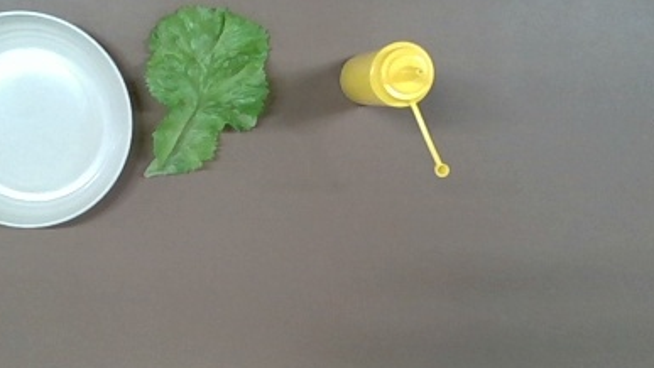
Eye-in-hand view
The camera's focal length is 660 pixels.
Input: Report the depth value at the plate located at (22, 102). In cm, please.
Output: 61.6 centimetres
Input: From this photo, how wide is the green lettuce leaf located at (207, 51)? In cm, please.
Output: 10.9 centimetres
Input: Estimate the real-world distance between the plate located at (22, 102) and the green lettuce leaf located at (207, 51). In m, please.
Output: 0.181 metres
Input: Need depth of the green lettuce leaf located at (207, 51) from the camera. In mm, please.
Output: 594 millimetres
